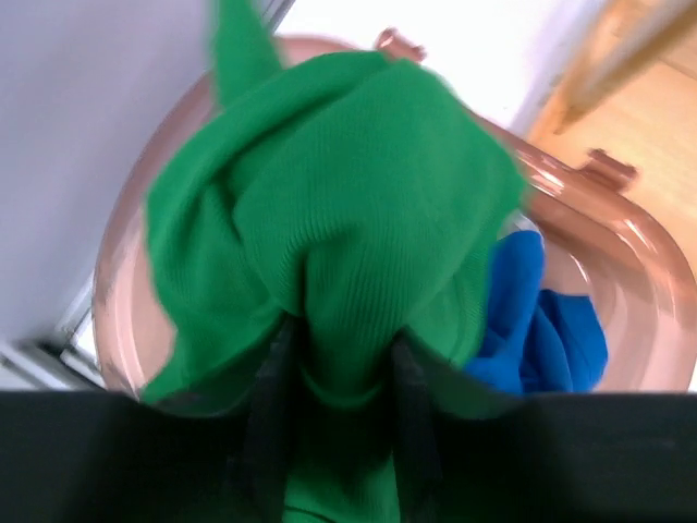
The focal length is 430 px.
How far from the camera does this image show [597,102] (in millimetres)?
345

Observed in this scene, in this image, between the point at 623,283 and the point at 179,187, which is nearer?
the point at 179,187

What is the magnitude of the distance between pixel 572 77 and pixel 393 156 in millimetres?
344

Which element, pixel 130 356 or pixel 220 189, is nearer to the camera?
pixel 220 189

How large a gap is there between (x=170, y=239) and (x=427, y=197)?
0.084 metres

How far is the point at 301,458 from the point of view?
0.407 ft

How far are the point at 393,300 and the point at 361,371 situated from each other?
0.071 ft

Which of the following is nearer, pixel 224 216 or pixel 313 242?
pixel 313 242

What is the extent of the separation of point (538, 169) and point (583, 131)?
14.9cm

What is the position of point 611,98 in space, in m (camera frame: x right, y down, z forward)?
(0.265, -0.169, 0.425)

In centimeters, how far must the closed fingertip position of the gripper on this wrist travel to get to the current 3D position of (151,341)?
25.0

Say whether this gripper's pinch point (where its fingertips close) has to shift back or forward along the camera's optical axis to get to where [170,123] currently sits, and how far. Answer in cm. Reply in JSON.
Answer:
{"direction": "forward", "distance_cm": 17.0}

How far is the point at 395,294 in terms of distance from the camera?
0.370 ft

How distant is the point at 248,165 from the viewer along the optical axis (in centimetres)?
13.7

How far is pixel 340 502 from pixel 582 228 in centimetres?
30.8

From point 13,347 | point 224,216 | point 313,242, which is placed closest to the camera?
point 313,242

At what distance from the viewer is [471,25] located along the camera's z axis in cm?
44.1

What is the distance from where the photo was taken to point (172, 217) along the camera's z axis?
0.137 meters

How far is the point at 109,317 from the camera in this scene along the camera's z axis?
12.04 inches

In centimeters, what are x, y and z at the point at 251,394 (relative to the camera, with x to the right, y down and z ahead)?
(-1.8, 2.4, 7.8)

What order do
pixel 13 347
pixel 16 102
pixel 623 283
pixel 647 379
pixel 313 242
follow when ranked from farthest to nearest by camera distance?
pixel 13 347, pixel 623 283, pixel 647 379, pixel 16 102, pixel 313 242

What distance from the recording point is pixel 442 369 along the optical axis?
92 mm

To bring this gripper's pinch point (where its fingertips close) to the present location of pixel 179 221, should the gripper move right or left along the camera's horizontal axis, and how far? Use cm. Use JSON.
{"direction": "left", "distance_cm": 5.3}

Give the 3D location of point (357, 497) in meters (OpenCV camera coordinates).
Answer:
(0.002, 0.069, 0.126)

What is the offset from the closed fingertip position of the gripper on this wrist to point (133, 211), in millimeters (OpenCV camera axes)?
(-160, -59, 165)

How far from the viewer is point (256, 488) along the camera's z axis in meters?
0.079

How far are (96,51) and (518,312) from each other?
1.203 ft
